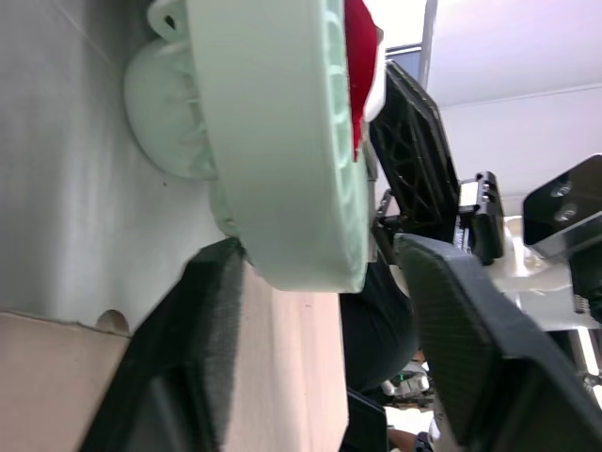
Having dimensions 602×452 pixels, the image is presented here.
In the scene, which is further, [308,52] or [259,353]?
[259,353]

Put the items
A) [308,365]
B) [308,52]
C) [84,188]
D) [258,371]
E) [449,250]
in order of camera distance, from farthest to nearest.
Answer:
[308,365] > [258,371] > [84,188] > [449,250] > [308,52]

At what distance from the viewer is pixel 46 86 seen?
0.323ft

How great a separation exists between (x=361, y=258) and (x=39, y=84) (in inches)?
3.77

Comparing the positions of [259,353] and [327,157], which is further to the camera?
[259,353]

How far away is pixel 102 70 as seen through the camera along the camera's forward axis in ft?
0.387

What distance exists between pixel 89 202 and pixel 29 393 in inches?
2.03

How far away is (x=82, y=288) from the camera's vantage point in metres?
0.102

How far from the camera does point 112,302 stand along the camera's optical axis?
11.2cm

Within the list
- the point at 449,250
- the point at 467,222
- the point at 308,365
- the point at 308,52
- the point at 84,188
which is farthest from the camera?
the point at 308,365

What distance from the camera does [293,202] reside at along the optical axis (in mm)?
73

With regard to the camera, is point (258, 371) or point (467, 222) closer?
point (467, 222)

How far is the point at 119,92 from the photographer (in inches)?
4.89

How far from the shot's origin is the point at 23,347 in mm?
85

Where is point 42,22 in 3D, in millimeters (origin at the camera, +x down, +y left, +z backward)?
(-55, 70, -99)

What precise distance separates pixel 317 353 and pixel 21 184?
300mm

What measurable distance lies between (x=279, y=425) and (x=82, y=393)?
6.76 inches

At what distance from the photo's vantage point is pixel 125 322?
11.7cm

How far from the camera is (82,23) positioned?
112mm

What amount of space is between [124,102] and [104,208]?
0.039 metres

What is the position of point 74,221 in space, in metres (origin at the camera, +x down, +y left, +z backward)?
(-0.001, 0.063, -0.103)

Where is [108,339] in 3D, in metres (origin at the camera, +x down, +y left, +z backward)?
(0.034, 0.057, -0.109)
